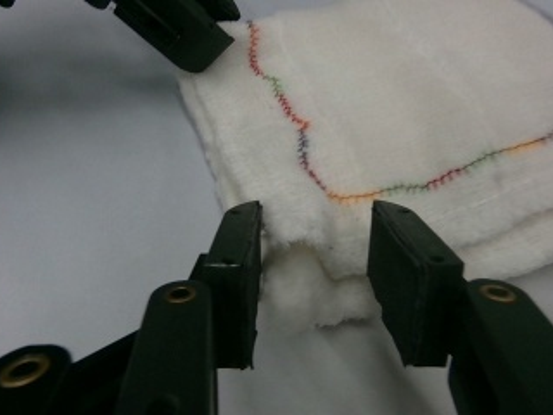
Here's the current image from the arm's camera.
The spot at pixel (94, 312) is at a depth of 12.6cm.
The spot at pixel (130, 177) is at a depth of 15.3cm.
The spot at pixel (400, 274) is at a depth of 7.6cm.
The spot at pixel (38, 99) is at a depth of 18.3cm.
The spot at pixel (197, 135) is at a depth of 16.0cm.
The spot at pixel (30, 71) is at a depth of 19.5cm.
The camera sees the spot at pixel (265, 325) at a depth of 11.5cm.
